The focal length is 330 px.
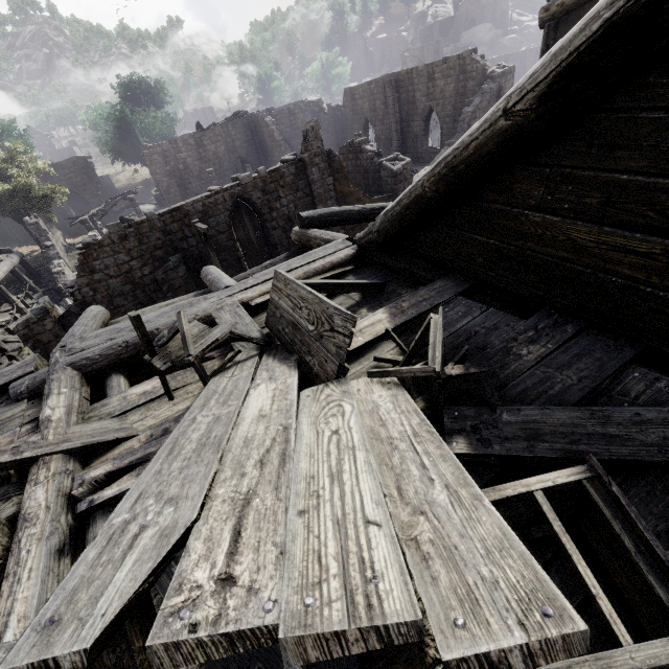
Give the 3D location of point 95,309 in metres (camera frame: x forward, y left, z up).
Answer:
(6.14, 4.38, 0.45)

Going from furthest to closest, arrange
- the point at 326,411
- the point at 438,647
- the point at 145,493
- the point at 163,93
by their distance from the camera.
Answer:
1. the point at 163,93
2. the point at 326,411
3. the point at 145,493
4. the point at 438,647

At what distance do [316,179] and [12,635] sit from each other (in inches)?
718

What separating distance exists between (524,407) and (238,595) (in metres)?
1.96

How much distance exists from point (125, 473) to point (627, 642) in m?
3.19

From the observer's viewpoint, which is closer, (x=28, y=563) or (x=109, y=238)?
(x=28, y=563)

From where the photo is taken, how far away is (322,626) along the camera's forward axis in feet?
2.78

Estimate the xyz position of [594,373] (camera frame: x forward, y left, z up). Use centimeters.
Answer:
(240, -187, -28)

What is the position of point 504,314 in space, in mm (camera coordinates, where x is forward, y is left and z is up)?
(3217, -1634, 196)

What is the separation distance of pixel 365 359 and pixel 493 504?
185 cm

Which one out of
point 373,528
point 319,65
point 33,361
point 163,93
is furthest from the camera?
point 319,65

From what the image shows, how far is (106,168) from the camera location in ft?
195

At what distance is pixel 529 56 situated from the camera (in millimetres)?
51688

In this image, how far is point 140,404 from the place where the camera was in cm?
353

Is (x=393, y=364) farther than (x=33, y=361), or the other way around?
(x=33, y=361)

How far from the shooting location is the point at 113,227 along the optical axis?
44.7 feet

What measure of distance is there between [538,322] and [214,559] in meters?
3.03

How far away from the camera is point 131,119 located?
120ft

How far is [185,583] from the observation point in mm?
1011

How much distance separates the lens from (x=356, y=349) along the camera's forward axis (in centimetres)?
321

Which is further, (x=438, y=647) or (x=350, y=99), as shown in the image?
(x=350, y=99)

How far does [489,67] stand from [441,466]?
2953 centimetres

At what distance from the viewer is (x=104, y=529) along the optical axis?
1240mm
